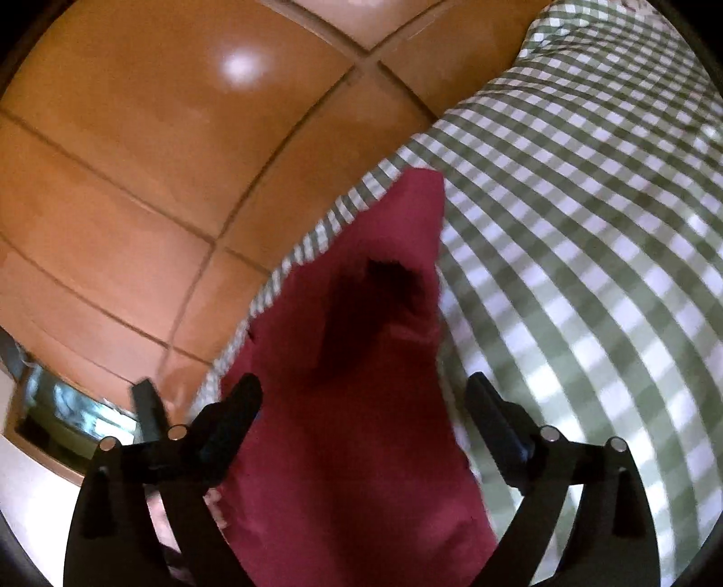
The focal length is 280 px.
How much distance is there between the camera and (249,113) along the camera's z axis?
0.285m

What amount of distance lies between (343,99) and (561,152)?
277 mm

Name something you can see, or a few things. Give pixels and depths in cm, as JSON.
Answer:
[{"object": "orange tiled floor", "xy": [158, 158], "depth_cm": 29.3}, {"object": "cloth", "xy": [587, 225], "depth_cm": 12.0}]

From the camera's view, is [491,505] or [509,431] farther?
[491,505]

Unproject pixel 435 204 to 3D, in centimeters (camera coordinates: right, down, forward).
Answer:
(6.4, -8.2, 21.7)

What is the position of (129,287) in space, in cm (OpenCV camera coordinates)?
(-49.6, -3.3, 44.8)

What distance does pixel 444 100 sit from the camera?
0.986 feet

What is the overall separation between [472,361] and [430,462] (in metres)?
0.061

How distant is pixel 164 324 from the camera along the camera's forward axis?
1.778 feet

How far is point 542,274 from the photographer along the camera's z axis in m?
0.134

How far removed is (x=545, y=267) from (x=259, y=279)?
46.6cm

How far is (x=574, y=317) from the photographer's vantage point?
0.110 m

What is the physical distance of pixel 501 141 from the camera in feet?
0.608

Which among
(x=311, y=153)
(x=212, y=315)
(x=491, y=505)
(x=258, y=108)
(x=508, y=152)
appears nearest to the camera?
(x=491, y=505)

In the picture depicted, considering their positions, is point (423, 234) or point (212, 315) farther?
point (212, 315)

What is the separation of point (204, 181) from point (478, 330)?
1.345ft

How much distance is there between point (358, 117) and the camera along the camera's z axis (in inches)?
12.40

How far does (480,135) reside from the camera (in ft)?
0.666
